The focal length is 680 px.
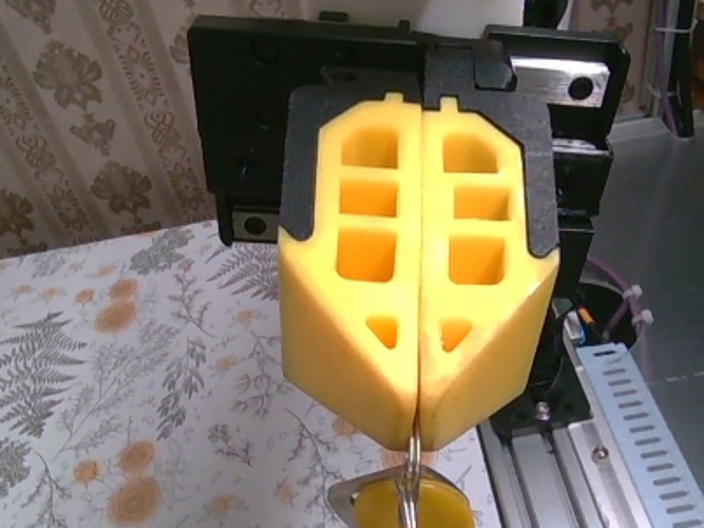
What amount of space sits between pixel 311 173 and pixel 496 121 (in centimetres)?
3.9

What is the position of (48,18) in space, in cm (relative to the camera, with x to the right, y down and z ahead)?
(-29.0, -23.4, 68.7)

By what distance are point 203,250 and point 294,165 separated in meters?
0.610

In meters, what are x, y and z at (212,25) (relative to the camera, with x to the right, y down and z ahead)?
(-0.030, -0.051, 0.153)

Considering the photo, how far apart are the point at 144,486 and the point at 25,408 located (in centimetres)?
15.7

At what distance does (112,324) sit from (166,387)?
0.112 meters

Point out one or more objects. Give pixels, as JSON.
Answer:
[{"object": "thin metal keyring", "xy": [411, 488]}]

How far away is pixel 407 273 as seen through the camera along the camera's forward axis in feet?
0.378

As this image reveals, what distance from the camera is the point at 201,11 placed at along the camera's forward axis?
690 millimetres

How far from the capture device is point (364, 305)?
0.112m

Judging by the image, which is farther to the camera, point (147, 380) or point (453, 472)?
point (147, 380)

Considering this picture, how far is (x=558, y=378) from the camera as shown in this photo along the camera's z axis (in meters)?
0.504

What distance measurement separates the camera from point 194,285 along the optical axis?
680 millimetres

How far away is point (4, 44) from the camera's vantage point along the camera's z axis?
2.299 feet

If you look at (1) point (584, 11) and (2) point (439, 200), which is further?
(1) point (584, 11)

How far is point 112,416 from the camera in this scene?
1.854 ft

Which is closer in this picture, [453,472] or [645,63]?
[453,472]

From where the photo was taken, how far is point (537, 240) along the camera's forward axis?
12.0cm
